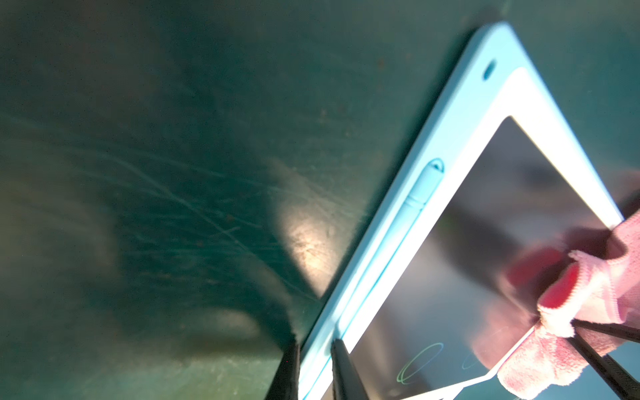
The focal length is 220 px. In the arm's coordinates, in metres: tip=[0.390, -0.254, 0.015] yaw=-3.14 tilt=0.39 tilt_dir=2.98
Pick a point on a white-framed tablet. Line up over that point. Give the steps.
White-framed tablet: at (496, 131)
Going straight down, the gripper lands at: (317, 328)
Error right in the picture ≈ 0.060 m
Error up in the picture ≈ 0.073 m
Picture right, in the arm's axes = (cos(yaw), sin(yaw)) = (cos(-3.14), sin(-3.14)) = (-1.000, -0.002)
Picture up, in the arm's axes = (-sin(yaw), cos(yaw)) = (0.002, -1.000)
Move = error right × picture right + error up × picture up = 0.060 × (-1.000, -0.002) + 0.073 × (0.002, -1.000) = (-0.060, -0.073) m
Goal = tip + move = (0.390, -0.254) + (-0.060, -0.073) = (0.330, -0.327) m
Distance to move = √((-0.060)² + (-0.073)²) = 0.094 m
Already lined up (within 0.02 m)? 0.094 ≥ 0.02, so no
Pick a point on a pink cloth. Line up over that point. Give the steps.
Pink cloth: at (536, 363)
Going straight down, the gripper lands at: (317, 328)
Error right in the picture ≈ 0.224 m
Error up in the picture ≈ -0.151 m
Picture right, in the arm's axes = (cos(yaw), sin(yaw)) = (cos(-3.14), sin(-3.14)) = (-1.000, -0.002)
Picture up, in the arm's axes = (-sin(yaw), cos(yaw)) = (0.002, -1.000)
Move = error right × picture right + error up × picture up = 0.224 × (-1.000, -0.002) + (-0.151) × (0.002, -1.000) = (-0.224, 0.151) m
Goal = tip + move = (0.390, -0.254) + (-0.224, 0.151) = (0.166, -0.103) m
Distance to move = √((-0.224)² + 0.151²) = 0.270 m
Already lined up (within 0.02 m)? 0.270 ≥ 0.02, so no
